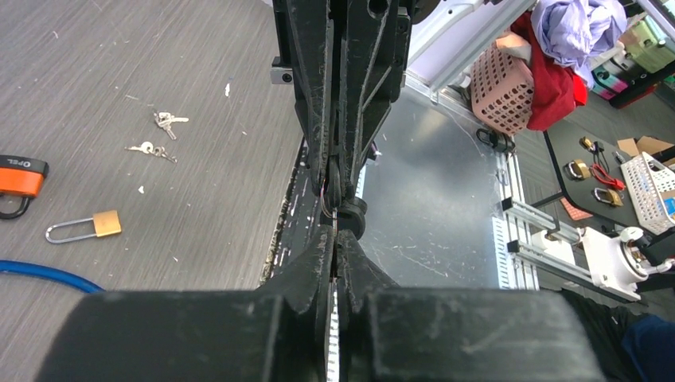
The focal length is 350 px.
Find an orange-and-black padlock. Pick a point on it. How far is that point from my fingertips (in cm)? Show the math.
Where the fingertips would meet: pixel (331, 234), depth ~ 14.9 cm
Orange-and-black padlock: pixel (24, 171), depth ~ 39.0 cm
Ahead = object depth - fingertip depth = 39.0 - 14.9 = 24.1 cm
Right of the fingertips ~ -35.7 cm
Down from the fingertips ~ -4.3 cm
Total distance = sqrt(ahead**2 + right**2 + down**2) = sqrt(24.1**2 + (-35.7)**2 + (-4.3)**2) = 43.3 cm
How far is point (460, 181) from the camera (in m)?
0.788
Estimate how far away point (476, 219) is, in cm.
75.6
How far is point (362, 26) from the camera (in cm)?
14.2
